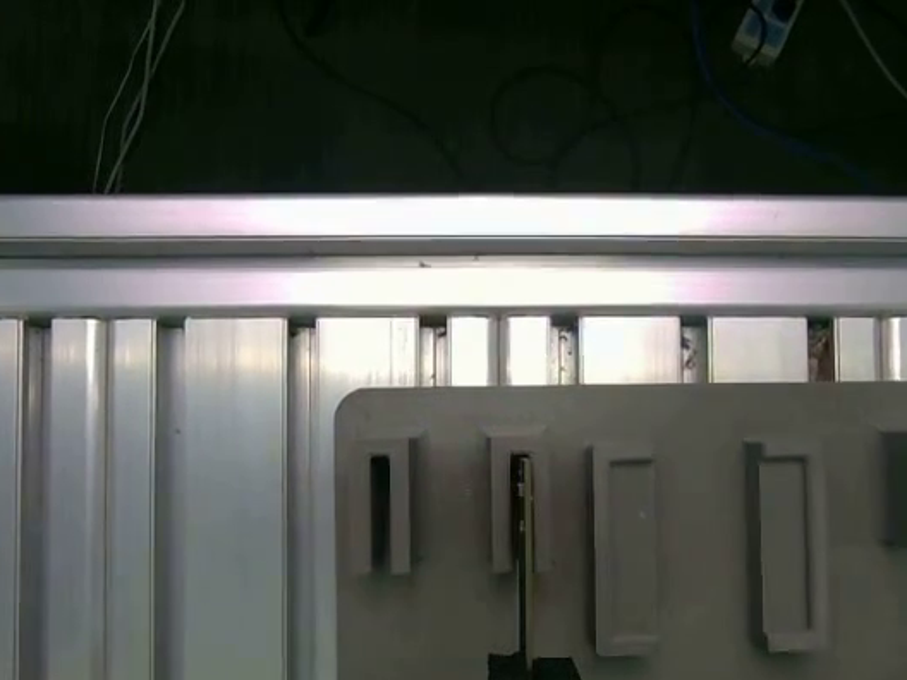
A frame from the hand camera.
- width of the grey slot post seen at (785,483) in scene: 0.02 metres
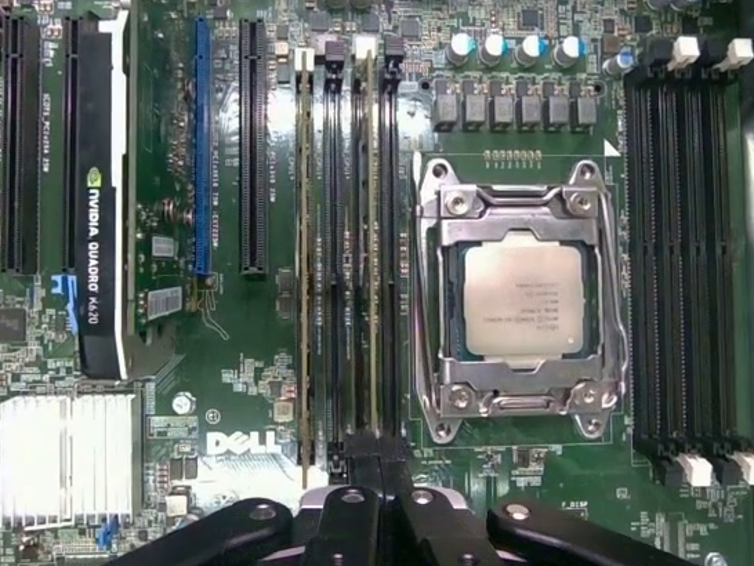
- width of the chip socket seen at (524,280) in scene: 0.04 metres
